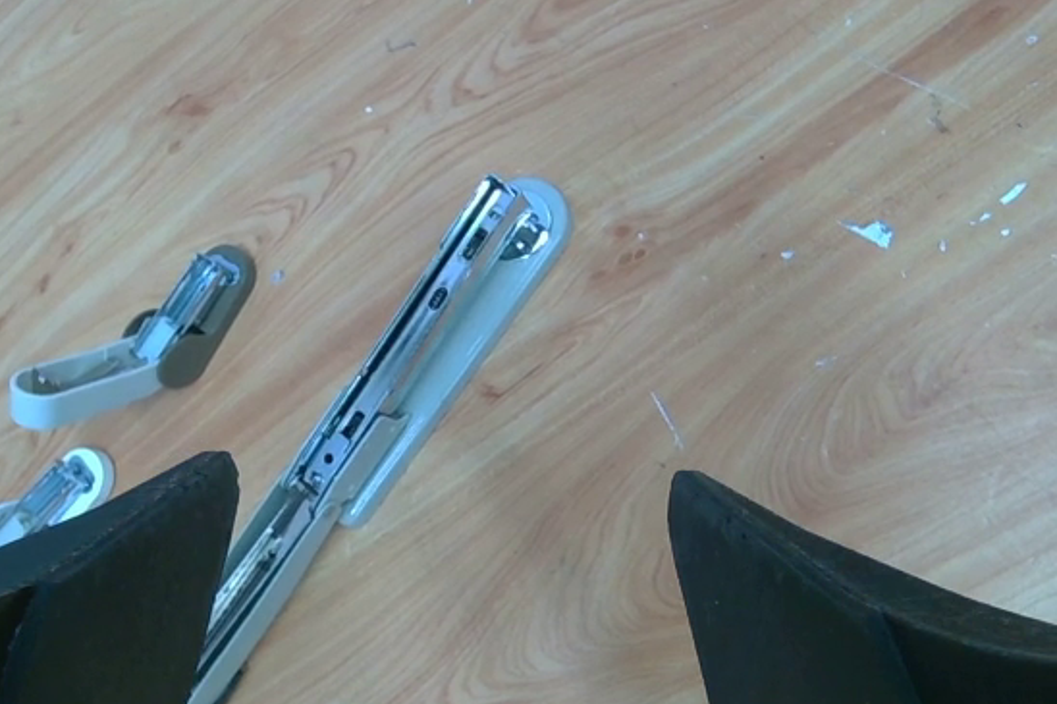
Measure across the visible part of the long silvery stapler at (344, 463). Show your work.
Actual size ≈ 3.6 cm
Edge pixels: (309, 439), (386, 491)
Apparent size = √((386 − 309)² + (491 − 439)²) = 93 px
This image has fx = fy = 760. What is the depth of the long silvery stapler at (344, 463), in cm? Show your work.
Distance = focal length × actual size / apparent size = 760 × 3.6 / 93 = 29.4 cm
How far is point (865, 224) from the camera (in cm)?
25.6
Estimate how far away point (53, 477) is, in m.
0.335
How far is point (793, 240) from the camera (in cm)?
26.3
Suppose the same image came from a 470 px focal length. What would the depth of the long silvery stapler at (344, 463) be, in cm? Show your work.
Distance = focal length × actual size / apparent size = 470 × 3.6 / 93 = 18.2 cm
